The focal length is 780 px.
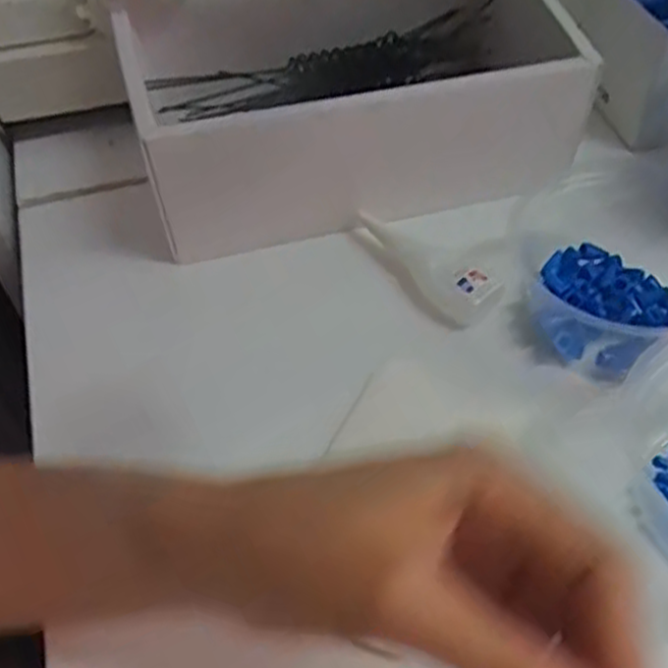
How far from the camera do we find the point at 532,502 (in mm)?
197

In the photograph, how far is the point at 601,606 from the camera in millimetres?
178

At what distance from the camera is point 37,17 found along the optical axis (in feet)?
1.451

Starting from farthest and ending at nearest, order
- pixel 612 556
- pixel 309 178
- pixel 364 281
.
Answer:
pixel 364 281 → pixel 309 178 → pixel 612 556

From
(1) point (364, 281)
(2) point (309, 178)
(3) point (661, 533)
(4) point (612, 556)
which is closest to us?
(4) point (612, 556)

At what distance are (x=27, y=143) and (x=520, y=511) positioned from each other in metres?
0.441

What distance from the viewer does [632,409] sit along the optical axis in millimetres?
355

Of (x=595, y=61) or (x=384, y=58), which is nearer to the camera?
(x=595, y=61)

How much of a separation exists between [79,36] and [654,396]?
0.373 meters

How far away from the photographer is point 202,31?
17.41 inches

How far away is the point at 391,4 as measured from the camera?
0.455m

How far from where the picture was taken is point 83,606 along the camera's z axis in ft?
0.879

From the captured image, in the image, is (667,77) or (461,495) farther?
(667,77)

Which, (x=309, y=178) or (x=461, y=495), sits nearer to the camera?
(x=461, y=495)

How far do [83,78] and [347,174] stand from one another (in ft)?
0.601

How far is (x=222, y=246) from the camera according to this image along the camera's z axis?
1.429 ft

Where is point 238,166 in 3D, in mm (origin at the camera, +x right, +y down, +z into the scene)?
(-48, -84, 398)

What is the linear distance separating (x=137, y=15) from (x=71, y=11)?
0.133ft

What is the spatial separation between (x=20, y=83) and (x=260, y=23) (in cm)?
15.6

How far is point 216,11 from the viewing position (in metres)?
0.436

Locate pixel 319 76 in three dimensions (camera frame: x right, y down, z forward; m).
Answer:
(-0.008, -0.159, 0.488)

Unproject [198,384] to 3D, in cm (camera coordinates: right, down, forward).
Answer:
(-8.2, 3.1, 47.4)

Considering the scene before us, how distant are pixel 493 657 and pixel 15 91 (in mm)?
453
